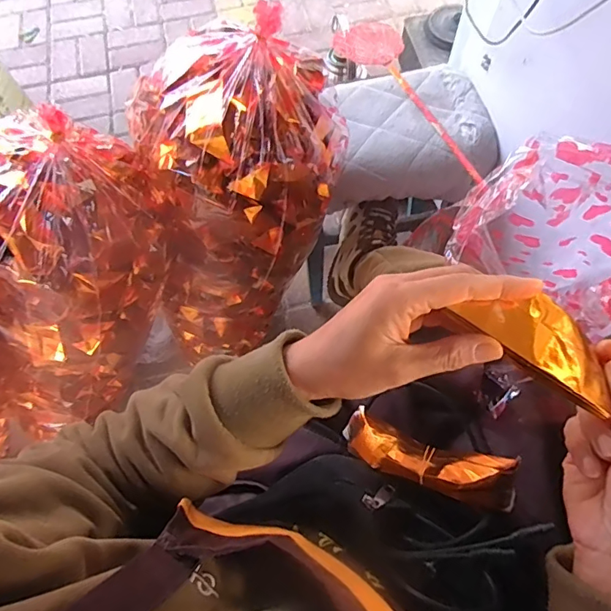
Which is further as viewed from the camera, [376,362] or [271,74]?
[271,74]

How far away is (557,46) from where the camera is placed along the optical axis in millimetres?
640

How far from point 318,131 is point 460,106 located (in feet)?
1.142

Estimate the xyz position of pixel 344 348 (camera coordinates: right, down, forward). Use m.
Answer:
(0.024, 0.026, 0.288)

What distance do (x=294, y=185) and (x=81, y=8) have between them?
1484mm

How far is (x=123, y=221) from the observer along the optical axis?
2.034ft

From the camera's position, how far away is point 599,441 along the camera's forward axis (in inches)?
10.91

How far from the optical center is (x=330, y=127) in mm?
628

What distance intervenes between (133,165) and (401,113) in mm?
462

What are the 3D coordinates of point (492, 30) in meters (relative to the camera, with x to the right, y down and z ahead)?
(0.296, -0.435, 0.752)

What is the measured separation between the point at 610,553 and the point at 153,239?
59.5cm

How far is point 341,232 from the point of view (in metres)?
0.947

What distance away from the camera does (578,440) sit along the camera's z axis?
11.22 inches

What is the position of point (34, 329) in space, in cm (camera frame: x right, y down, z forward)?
(-40.2, 3.6, 70.4)

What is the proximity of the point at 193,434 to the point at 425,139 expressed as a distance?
66.9cm

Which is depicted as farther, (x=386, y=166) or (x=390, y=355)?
(x=386, y=166)

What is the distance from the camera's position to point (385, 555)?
0.370m

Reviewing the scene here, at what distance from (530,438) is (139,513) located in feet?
1.150

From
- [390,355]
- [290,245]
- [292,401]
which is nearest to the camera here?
[390,355]

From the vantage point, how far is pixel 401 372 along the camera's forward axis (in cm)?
28.1

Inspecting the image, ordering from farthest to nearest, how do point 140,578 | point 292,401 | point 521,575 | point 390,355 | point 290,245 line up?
point 290,245, point 521,575, point 292,401, point 390,355, point 140,578

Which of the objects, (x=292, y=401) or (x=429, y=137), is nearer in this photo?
(x=292, y=401)

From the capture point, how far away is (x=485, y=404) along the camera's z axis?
0.478m
